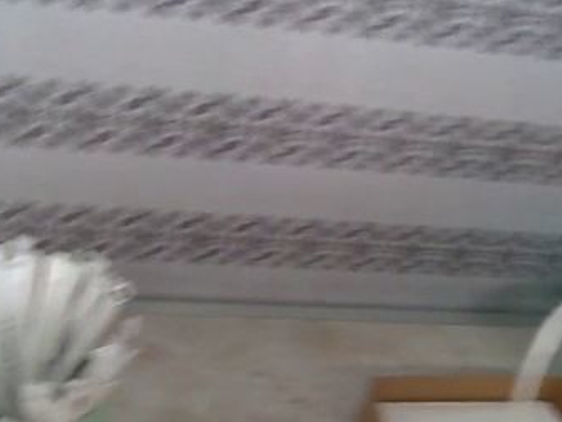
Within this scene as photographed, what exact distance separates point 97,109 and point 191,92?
0.09 metres

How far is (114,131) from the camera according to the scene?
60.7 cm

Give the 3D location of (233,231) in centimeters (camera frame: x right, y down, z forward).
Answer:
(-5.1, 2.3, 69.7)

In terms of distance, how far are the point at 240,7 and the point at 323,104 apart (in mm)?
121

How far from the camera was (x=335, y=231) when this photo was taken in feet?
2.36

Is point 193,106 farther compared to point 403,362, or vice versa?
point 403,362

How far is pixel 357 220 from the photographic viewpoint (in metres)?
0.71

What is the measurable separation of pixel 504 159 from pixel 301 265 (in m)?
0.24

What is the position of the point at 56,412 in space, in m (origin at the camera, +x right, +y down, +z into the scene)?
(-0.122, 0.109, 0.341)

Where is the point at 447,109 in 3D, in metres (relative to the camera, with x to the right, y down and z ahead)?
(0.158, -0.095, 0.651)

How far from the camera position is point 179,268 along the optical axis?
0.72 metres

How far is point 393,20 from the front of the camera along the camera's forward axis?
23.20 inches

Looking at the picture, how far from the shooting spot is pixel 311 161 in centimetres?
66.2

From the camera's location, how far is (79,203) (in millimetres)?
647

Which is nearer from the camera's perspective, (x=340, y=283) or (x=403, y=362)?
(x=403, y=362)

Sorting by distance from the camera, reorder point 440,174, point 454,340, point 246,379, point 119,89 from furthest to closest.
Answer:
point 454,340, point 440,174, point 246,379, point 119,89

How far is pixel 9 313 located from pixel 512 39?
0.49 metres

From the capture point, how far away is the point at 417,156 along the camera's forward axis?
0.68 meters

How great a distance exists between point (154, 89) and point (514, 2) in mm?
321

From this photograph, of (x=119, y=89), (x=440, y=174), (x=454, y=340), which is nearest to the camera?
(x=119, y=89)

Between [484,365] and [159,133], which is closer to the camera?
[159,133]

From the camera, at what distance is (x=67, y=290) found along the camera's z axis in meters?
0.43

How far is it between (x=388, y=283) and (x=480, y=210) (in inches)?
5.23
